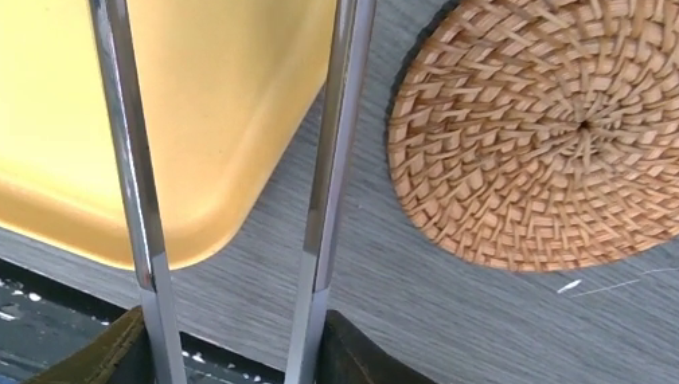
What is the true 3D distance from the point at (500, 344) to the point at (555, 231), in centimetres?
6.1 cm
What is the true 3D distance from the point at (508, 55) to the point at (525, 145), in centimetres?
2.9 cm
What is the true 3D distance from the point at (464, 192) to the point at (584, 120), in centimetres?
3.7 cm
Of the point at (600, 51) and the point at (500, 344), which sits deeper in the scene?
The point at (500, 344)
Tell me if the point at (508, 55) is farther away than the point at (555, 231).
No
what depth is the point at (584, 120) at
(in centimetres)
17.3 cm
What's the distance from my viewpoint to the point at (464, 192), in centimetres?
18.5 cm
